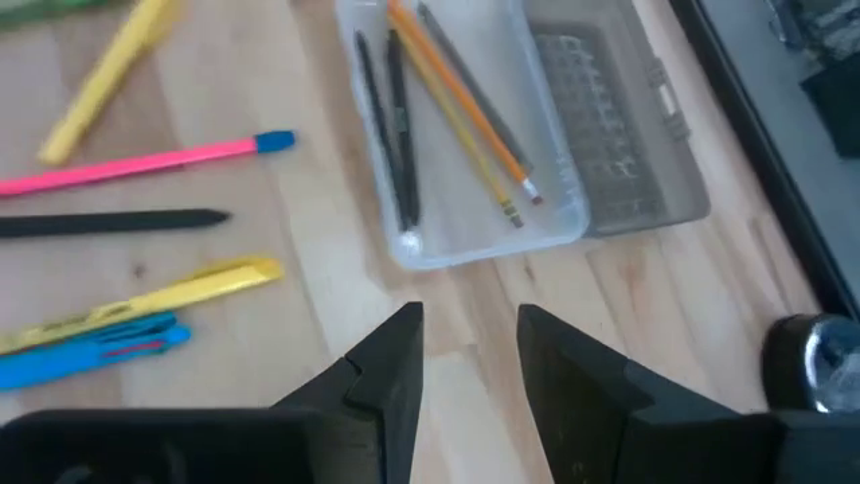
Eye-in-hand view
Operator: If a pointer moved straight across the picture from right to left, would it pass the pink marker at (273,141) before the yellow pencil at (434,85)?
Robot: No
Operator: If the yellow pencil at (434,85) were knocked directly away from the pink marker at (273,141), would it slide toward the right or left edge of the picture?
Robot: Right
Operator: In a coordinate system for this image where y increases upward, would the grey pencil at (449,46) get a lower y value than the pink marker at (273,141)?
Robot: No
